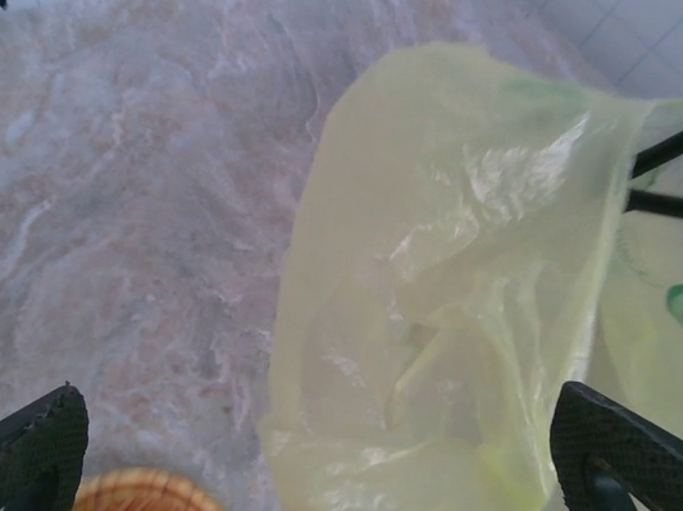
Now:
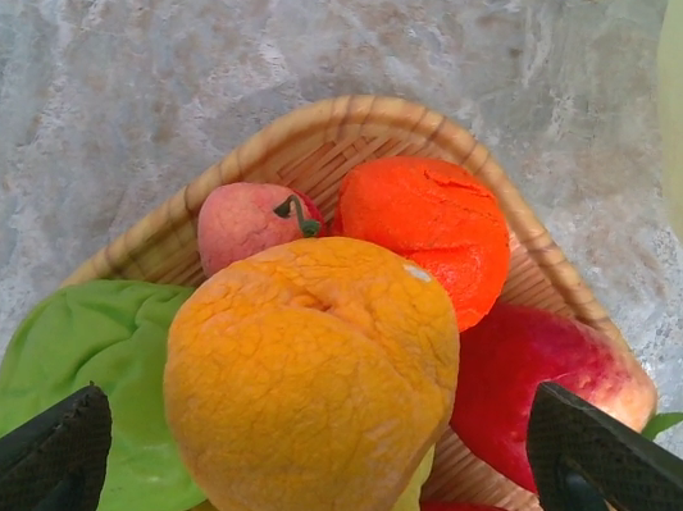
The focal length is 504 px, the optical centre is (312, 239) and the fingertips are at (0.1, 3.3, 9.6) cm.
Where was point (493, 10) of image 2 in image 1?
[209, 384]
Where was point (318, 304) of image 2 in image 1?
out of view
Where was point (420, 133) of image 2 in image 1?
[156, 490]
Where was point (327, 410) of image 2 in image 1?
out of view
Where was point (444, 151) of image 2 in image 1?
[174, 499]
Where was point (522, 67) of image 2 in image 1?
[234, 418]
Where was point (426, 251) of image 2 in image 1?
out of view
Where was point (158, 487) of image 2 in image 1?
out of view
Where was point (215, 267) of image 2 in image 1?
out of view
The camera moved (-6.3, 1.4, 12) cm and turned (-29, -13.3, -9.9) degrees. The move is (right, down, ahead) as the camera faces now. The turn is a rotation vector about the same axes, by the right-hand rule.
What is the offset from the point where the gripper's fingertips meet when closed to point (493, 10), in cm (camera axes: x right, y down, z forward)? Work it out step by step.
Same point in image 1: (209, 384)
Lens distortion: small
Corrected for the turn = (209, 384) rotated by (29, 13.3, 9.9) degrees = (329, 114)
Shift in x = 329 - 493 = -164 px
Pixels from centre = 329 - 312 = 17 px
Depth = (focal length × move right - pixels from centre × move ahead) / shift = (504 × (-6.3) - 17 × 12) / (-164) = (-3175.2 - 204) / (-164) = -3379.2 / (-164) = 20.6 cm
Right of the camera = (x - centre x) × depth / focal length = (493 - 312) × 20.6 / 504 = 7.4 cm
Down from the camera = (y - centre y) × depth / focal length = (10 - 239) × 20.6 / 504 = -9.4 cm
Offset = (right, down, depth) - fingertips = (7.4, -9.4, 20.6) - (0.1, 3.3, 9.6) = (7.3, -12.7, 11.0) cm
Would the fingertips close on that exact spot? no
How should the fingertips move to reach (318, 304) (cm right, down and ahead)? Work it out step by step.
Same point in image 1: out of view, so can't triangulate
Depth by eye ≈ 10.9 cm
Right of the camera = (x - centre x) × depth / focal length = (318 - 312) × 10.9 / 504 = 0.1 cm
Down from the camera = (y - centre y) × depth / focal length = (304 - 239) × 10.9 / 504 = 1.4 cm
Offset = (right, down, depth) - fingertips = (0.1, 1.4, 10.9) - (0.1, 3.3, 9.6) = (0.0, -1.9, 1.3) cm
Would the fingertips close on that exact spot? no
